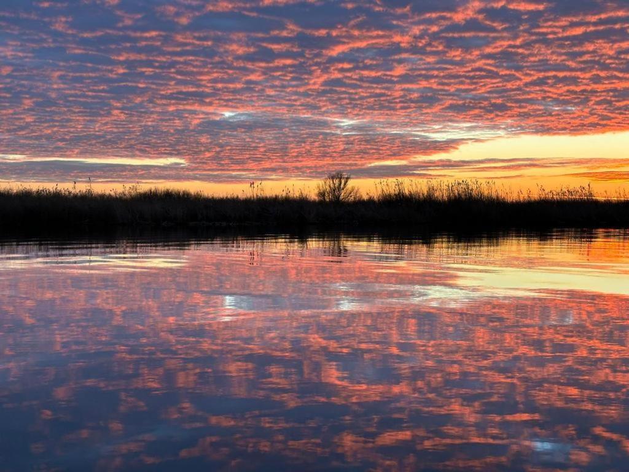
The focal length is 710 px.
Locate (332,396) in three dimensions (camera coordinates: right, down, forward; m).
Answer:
(0.10, 0.93, 4.12)

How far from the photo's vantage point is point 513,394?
13.6ft

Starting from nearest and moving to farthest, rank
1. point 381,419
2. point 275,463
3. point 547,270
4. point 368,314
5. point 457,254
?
point 275,463
point 381,419
point 368,314
point 547,270
point 457,254

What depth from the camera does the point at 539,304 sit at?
741 cm

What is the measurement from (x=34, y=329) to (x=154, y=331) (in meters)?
1.03

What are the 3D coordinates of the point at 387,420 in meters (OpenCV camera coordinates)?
(0.38, 0.97, 3.71)

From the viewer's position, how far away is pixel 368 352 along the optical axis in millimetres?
5207

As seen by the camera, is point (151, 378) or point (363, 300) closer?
point (151, 378)

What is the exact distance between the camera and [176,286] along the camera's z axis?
29.0ft

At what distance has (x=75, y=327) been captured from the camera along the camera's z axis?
6.09 m

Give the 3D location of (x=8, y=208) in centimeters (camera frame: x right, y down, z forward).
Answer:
(-1228, -112, 2839)

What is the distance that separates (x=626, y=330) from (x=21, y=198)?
28.6 meters

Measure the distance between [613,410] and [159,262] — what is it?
31.0 ft

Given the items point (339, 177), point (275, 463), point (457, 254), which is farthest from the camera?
point (339, 177)

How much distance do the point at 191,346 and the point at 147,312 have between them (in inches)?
66.4

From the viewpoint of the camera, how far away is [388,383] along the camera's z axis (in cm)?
436

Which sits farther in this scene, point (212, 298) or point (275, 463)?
point (212, 298)

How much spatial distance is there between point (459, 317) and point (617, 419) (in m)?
2.96

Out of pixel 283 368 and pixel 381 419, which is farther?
pixel 283 368

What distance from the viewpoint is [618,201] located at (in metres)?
38.6

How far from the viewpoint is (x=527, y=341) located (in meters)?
5.58

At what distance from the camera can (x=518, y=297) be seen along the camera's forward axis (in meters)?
7.94

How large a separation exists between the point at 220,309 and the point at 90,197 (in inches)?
1059
